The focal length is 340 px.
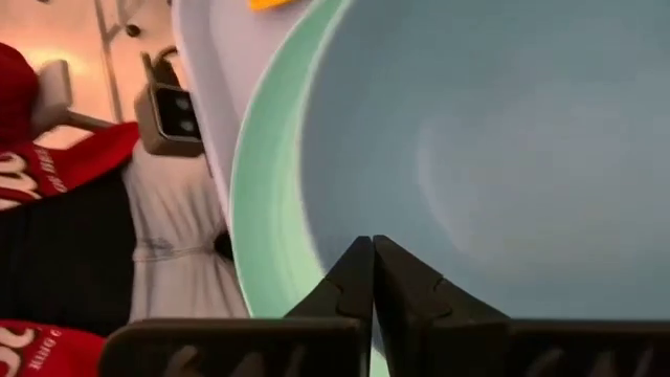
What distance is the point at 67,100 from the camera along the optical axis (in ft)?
2.05

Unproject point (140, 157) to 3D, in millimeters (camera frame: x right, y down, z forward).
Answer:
(-369, -63, 635)

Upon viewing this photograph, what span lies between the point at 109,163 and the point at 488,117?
0.69 m

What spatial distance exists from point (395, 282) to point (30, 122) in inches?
33.04

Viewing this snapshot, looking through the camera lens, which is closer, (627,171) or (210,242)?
(627,171)

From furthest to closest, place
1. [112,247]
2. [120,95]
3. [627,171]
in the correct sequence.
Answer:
1. [120,95]
2. [112,247]
3. [627,171]

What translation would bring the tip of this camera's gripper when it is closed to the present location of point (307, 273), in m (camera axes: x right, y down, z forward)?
(-0.028, 0.031, 0.094)

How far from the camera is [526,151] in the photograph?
141mm

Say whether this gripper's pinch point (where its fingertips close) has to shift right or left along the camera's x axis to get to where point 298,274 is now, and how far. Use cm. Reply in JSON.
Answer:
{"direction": "left", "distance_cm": 3.3}

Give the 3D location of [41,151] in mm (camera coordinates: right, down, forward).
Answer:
(-501, -67, 568)

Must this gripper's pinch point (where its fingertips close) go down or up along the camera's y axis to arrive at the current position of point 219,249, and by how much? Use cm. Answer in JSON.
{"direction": "down", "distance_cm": 9.1}

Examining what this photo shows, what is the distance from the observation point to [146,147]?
0.24m

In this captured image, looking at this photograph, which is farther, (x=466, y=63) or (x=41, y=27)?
(x=41, y=27)

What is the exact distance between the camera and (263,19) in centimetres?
24.0

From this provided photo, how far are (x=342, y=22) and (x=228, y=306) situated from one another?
57.1 centimetres

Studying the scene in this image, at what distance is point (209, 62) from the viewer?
10.35 inches

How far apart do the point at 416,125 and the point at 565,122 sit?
5.8 cm

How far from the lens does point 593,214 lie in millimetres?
128

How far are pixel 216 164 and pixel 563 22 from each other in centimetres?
20.6

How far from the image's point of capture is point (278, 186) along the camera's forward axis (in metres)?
0.21

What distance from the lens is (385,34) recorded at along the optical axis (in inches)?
4.73

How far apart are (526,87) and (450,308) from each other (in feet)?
0.37

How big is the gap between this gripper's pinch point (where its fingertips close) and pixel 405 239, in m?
0.04

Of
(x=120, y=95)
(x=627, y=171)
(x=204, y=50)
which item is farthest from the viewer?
(x=120, y=95)

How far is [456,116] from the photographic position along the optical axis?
0.15 m

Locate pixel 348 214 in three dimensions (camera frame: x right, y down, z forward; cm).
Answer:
(0.5, 0.9, 13.4)
